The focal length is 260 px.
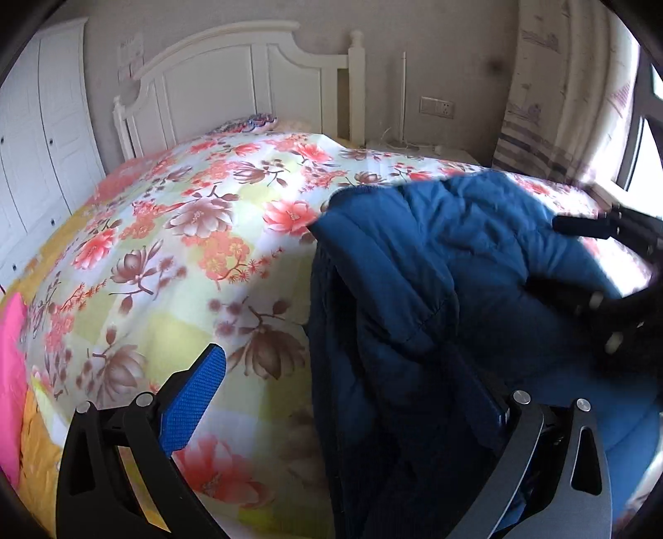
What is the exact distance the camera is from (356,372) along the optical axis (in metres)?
0.115

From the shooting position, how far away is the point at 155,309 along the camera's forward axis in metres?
0.174

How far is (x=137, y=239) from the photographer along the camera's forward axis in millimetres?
227

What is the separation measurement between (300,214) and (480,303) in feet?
0.847

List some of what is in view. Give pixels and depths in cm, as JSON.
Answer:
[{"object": "bedspread", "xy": [199, 231], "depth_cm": 23.7}]

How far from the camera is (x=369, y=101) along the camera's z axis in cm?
97.7

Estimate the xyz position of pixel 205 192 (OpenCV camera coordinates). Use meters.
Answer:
(-0.163, -0.104, 0.286)

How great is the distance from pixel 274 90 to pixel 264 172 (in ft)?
3.090

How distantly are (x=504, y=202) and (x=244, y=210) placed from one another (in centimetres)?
26.8

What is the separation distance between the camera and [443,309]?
0.107 metres

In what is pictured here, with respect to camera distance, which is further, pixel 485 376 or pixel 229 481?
pixel 229 481

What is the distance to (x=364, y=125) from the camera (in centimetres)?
103.8

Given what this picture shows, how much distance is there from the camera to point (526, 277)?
11.8 centimetres

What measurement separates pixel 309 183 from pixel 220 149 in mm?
189

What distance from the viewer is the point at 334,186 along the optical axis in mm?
382

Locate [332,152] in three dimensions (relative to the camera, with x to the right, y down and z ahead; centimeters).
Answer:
(-0.1, -25.1, 49.2)

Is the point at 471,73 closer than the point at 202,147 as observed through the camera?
No

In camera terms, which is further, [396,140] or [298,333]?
[396,140]
